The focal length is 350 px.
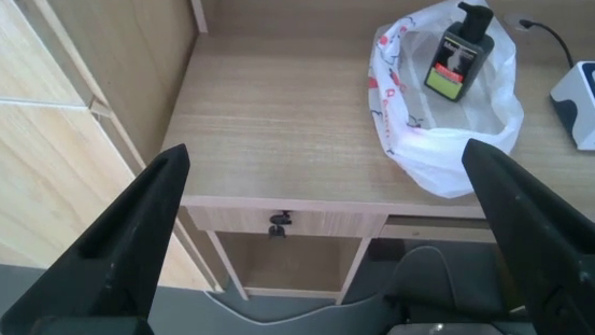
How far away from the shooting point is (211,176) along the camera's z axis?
1.527 ft

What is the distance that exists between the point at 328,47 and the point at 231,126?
23.0cm

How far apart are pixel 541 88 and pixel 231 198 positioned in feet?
1.677

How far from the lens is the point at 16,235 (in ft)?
2.511

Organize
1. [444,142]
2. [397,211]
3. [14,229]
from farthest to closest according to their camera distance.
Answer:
[14,229] > [397,211] > [444,142]

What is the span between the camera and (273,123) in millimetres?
518

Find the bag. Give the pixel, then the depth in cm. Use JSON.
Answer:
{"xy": [433, 153], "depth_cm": 40.7}

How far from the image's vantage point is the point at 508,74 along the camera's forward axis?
530mm

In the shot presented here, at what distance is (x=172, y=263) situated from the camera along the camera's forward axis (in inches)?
32.04

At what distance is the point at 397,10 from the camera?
0.684 metres

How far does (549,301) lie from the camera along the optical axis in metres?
0.087

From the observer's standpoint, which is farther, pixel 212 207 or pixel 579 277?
pixel 212 207

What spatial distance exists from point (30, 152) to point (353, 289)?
2.946 ft

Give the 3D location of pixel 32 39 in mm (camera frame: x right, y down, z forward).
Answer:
(-235, -114, 313)

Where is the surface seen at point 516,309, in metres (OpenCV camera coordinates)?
(0.627, 0.406, 1.032)

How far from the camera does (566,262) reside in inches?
3.20

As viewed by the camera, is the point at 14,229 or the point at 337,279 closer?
the point at 14,229

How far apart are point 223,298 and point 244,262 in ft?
0.611
